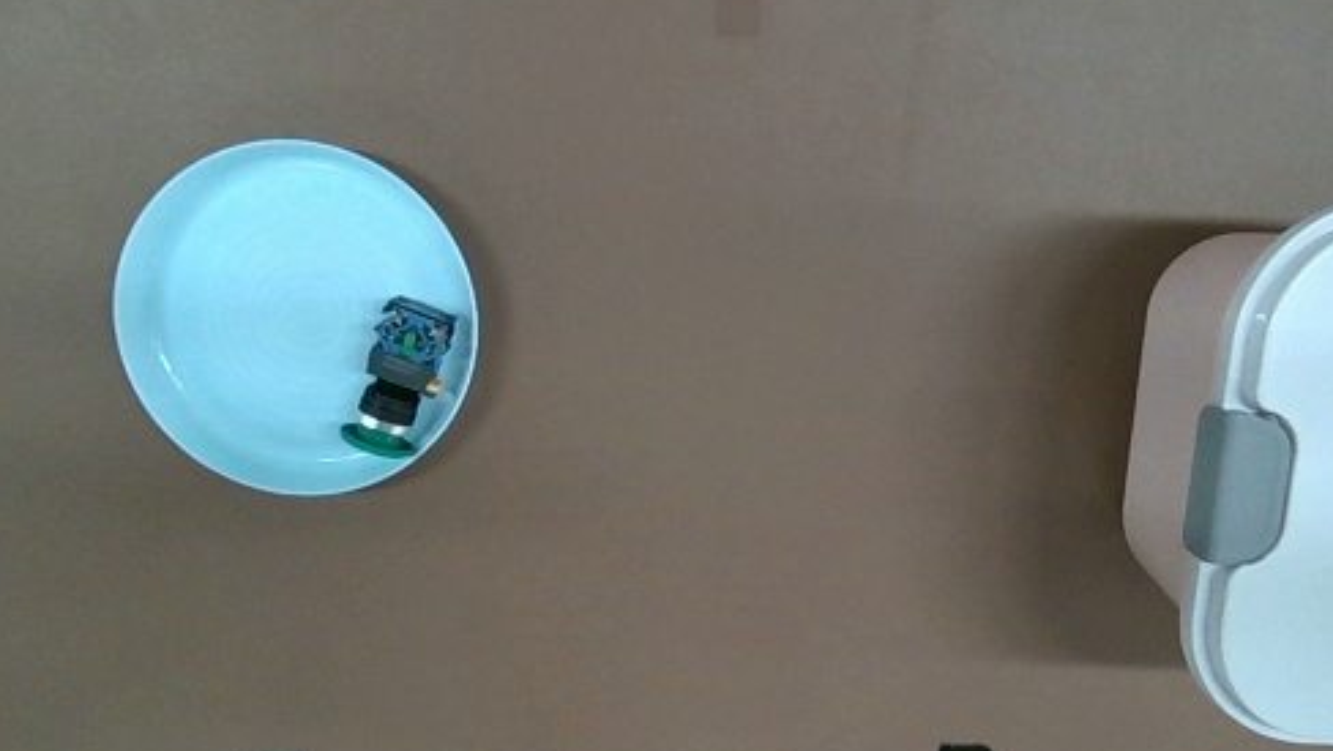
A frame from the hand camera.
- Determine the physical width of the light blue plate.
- The real width of the light blue plate is roughly 18.5 centimetres.
